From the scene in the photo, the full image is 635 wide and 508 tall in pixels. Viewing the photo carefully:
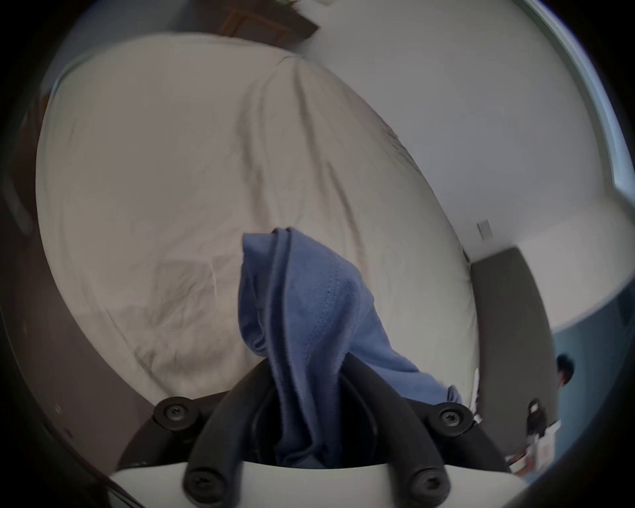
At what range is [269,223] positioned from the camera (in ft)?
0.768

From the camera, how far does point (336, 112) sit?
1.941ft

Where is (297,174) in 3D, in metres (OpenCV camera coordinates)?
(-0.034, -0.138, 0.304)

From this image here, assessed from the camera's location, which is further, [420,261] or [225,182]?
[420,261]

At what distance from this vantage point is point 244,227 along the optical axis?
0.214 metres

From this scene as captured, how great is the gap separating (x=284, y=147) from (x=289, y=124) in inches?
3.98

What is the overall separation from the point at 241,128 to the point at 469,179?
1437mm

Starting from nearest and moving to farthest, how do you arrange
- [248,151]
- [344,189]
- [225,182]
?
[225,182] → [248,151] → [344,189]

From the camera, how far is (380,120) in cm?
103.5

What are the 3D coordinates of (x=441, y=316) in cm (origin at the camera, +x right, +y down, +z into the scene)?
(39.3, 19.4, 49.9)

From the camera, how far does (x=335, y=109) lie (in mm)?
600

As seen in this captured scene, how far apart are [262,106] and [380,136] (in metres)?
0.816

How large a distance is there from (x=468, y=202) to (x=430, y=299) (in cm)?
112.5

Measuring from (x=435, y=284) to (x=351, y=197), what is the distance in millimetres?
427

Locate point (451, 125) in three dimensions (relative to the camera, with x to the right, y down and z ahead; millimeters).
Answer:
(870, -844, 830)

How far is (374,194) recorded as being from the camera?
1.539ft

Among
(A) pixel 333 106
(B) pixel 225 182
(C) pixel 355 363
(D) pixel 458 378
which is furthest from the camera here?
(A) pixel 333 106

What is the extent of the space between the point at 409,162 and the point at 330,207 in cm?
116.9

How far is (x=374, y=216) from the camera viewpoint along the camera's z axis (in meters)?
0.423

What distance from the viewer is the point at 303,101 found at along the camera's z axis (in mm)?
454

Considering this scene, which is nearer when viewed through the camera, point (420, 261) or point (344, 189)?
point (344, 189)

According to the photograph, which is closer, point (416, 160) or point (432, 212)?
point (432, 212)

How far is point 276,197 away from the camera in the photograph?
255 mm
